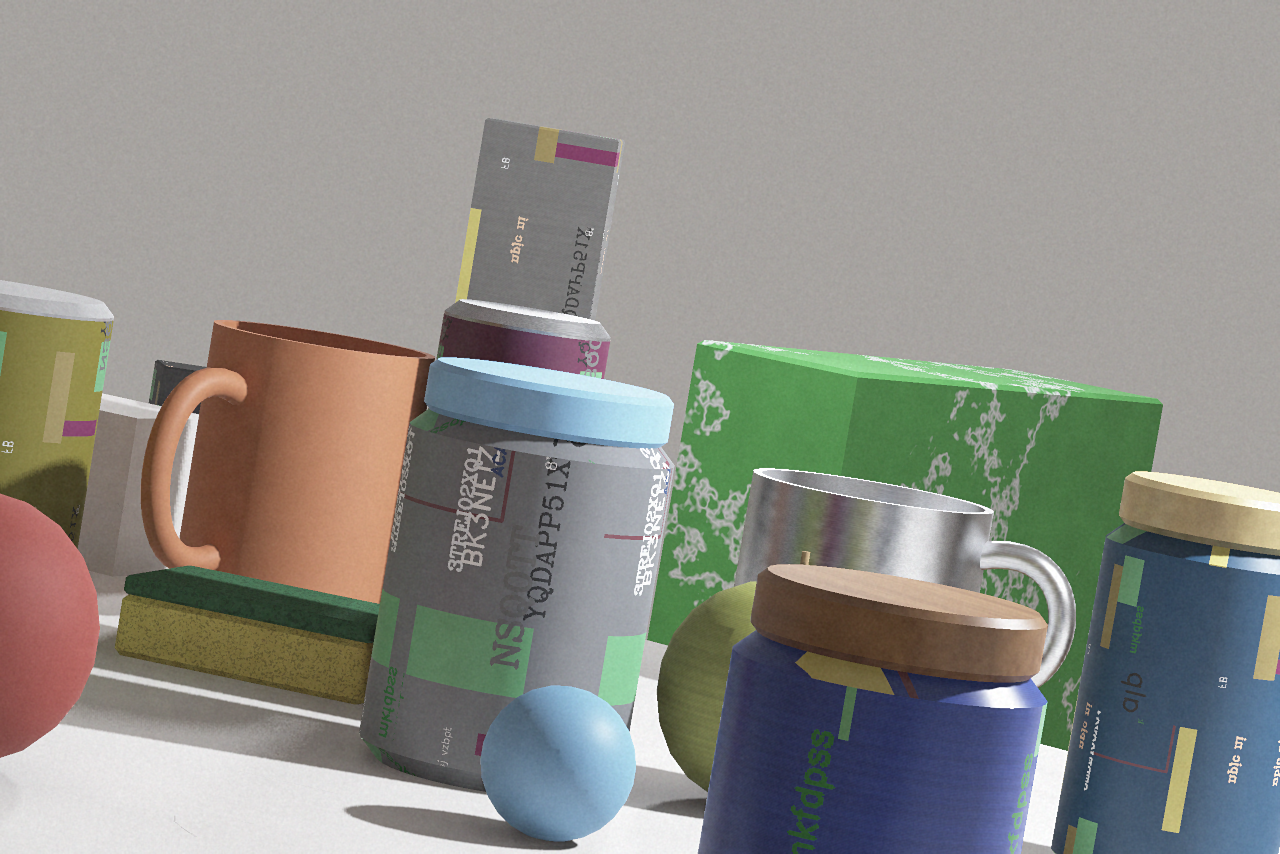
Query: What is the Euclidean distance between the mug located at (287,457) and the jar located at (876,719)? Report lengths in metres. Answer in JSON.
Result: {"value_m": 0.51}
Query: Determine whether the sponge located at (249,631) is positioned at a distance of less than 0.9 metres from the camera. Answer in JSON.
Result: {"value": false}
Query: what is distance of the ball located at (558,763) to the camera
Report lengths in metres. Answer in JSON.
Result: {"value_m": 1.15}
Query: depth from camera for the mug located at (287,457)
Report lengths in metres. Answer in JSON.
Result: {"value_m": 1.45}
Query: Is the surface at (542,359) nearer to the camera than the jar located at (876,719), or the other way round? Answer in JSON.
Result: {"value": "jar located at (876,719)"}
Query: What depth would a depth sensor at the camera report for the surface at (903,696)? Report lengths in metres. Answer in JSON.
Result: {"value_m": 0.98}
Query: Tell me the distance from the viewpoint to the surface at (426,497). Report lengths in metres. Answer in JSON.
Result: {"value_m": 1.24}
